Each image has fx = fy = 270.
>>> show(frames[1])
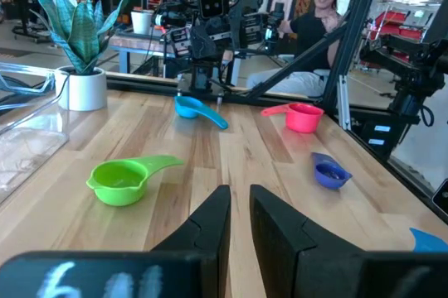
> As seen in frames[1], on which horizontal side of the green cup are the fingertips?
Right.
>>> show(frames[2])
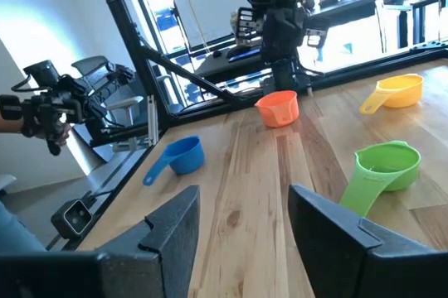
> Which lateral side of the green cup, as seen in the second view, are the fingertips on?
Left.
